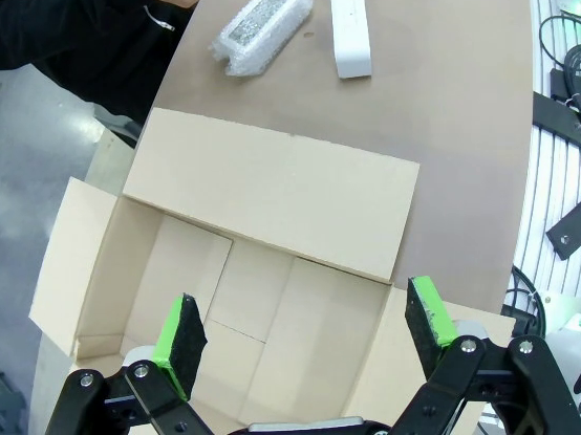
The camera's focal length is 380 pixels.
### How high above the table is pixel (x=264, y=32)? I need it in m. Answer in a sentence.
Its height is 0.050 m.

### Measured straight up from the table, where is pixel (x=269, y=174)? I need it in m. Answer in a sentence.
Its height is 0.112 m.

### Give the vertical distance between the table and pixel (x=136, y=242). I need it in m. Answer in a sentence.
It's 0.048 m up.

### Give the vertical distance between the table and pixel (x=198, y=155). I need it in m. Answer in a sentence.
It's 0.113 m up.

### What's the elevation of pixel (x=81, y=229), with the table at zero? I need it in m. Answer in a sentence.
Its height is 0.109 m.

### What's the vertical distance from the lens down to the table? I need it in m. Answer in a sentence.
It's 0.487 m up.

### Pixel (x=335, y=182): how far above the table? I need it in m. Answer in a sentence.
It's 0.112 m up.

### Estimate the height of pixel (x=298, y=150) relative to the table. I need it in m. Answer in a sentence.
It's 0.113 m up.

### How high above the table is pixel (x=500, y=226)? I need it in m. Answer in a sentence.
Its height is 0.000 m.

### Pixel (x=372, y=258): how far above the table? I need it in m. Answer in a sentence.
Its height is 0.110 m.

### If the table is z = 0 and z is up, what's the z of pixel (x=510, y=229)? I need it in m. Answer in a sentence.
It's 0.000 m up.

